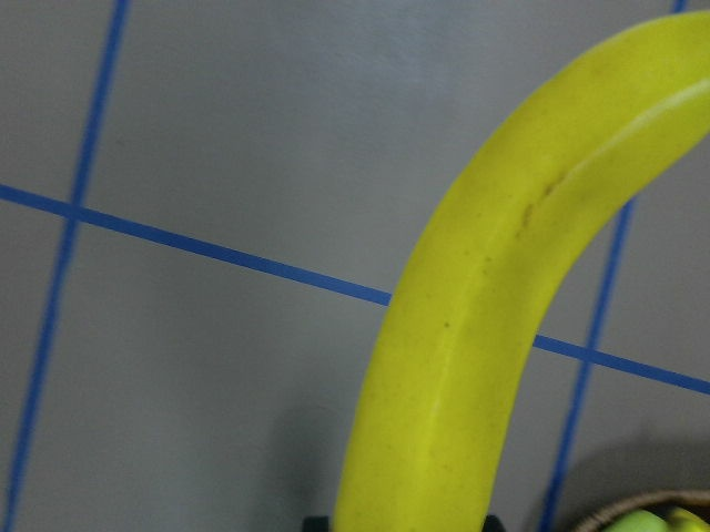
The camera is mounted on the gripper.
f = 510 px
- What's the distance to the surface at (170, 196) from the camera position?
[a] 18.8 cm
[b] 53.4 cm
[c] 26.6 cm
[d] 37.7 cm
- d
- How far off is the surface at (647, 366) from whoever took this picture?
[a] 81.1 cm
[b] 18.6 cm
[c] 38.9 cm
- c
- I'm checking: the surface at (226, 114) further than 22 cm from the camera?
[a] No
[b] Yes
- b
